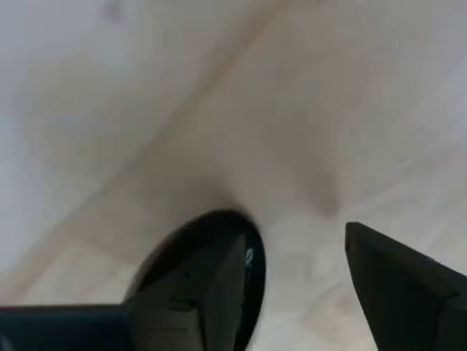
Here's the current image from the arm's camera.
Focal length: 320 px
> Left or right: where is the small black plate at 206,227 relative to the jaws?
left
